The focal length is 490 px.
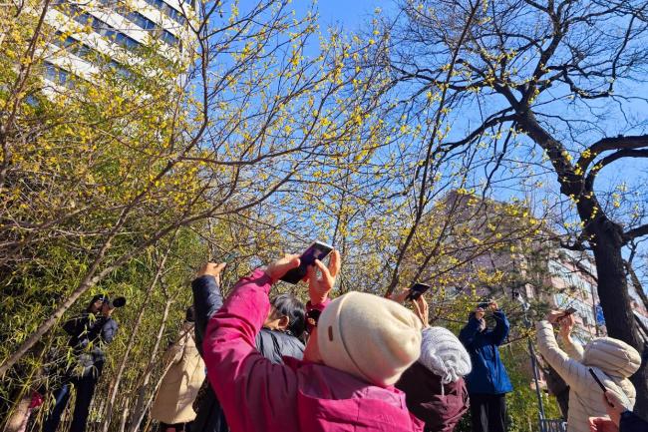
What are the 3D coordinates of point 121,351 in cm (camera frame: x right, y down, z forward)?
(-195, 130, 466)

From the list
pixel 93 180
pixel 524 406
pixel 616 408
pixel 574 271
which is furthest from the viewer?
pixel 524 406

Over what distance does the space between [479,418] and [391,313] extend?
10.9 feet

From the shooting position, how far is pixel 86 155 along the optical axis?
10.5ft

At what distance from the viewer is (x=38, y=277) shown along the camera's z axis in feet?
13.6

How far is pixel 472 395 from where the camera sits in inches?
157

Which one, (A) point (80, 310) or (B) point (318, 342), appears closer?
(B) point (318, 342)

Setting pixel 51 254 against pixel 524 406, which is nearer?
pixel 51 254

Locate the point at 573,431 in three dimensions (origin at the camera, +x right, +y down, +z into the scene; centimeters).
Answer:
(138, 119, 268)

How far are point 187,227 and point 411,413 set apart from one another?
11.2 feet

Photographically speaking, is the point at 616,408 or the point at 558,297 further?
the point at 558,297

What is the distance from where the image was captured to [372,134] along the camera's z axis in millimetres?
3645

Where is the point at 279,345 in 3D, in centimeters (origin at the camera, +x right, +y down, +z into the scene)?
(-18, 54, 201)

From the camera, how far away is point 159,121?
3.23m

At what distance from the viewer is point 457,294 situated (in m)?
5.93

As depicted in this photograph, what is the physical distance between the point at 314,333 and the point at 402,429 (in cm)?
33

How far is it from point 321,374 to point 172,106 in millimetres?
2736

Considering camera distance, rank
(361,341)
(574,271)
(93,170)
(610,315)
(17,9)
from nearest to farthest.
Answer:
1. (361,341)
2. (17,9)
3. (93,170)
4. (610,315)
5. (574,271)

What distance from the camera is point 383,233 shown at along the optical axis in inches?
180

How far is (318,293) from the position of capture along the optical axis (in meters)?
1.54

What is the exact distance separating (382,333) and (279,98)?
220 cm

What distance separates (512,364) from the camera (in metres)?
14.0

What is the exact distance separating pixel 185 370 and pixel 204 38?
237 centimetres
